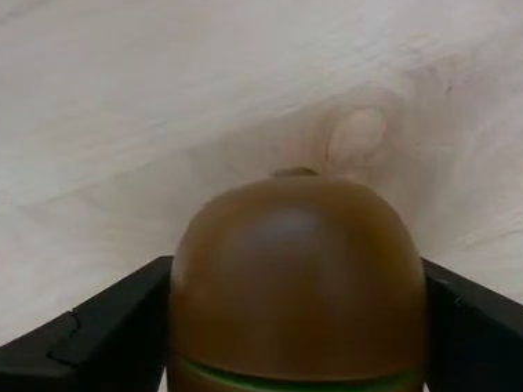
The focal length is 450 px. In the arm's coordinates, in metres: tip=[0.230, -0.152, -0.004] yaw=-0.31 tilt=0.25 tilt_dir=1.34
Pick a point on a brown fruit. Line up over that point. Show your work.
Brown fruit: at (297, 302)
Spot straight below the gripper: (278, 271)
Offset right in the picture ≈ 0.001 m
Offset up in the picture ≈ 0.003 m
Picture right, in the arm's axes = (cos(yaw), sin(yaw)) = (cos(-0.31), sin(-0.31)) = (0.952, -0.305)
Picture up, in the arm's axes = (-sin(yaw), cos(yaw)) = (0.305, 0.952)
Move = offset right × picture right + offset up × picture up = 0.001 × (0.952, -0.305) + 0.003 × (0.305, 0.952) = (0.002, 0.003) m
Target = tip + move = (0.230, -0.152) + (0.002, 0.003) = (0.232, -0.149) m
Length of the move = √(0.002² + 0.003²) = 0.004 m
Lined up before the move (within 0.02 m)? 0.004 < 0.02, so yes
